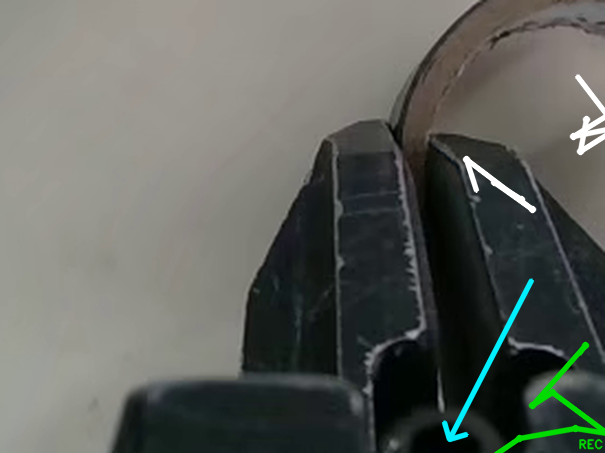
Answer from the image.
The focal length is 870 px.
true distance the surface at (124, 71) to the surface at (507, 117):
52 mm
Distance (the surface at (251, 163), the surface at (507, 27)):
41 mm
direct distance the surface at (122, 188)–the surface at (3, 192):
14 mm
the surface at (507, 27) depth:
119 mm
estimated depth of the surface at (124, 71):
112 mm
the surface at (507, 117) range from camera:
117 mm
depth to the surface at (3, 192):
109 mm
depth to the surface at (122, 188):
112 mm
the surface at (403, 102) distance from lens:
118 mm
